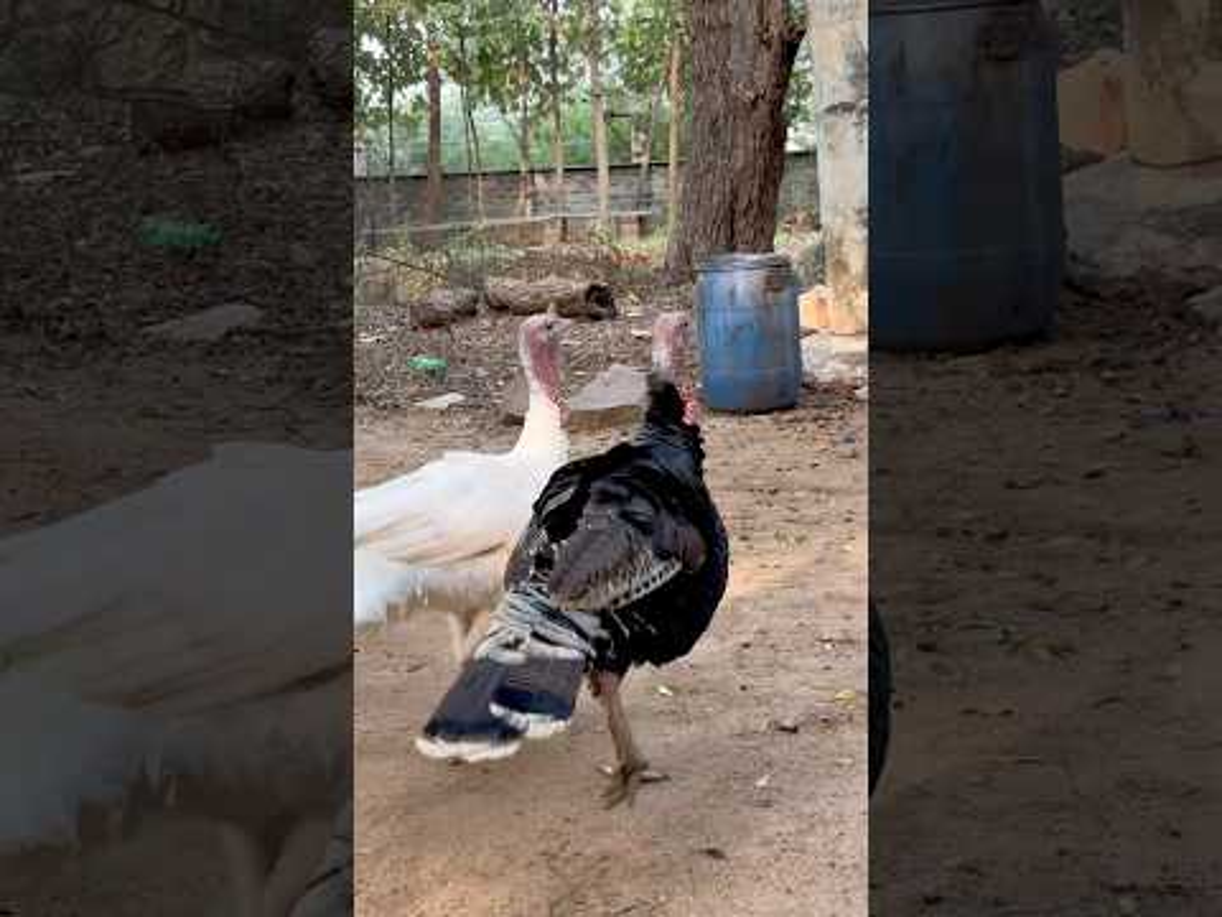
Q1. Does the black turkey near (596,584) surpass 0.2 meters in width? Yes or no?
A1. Yes.

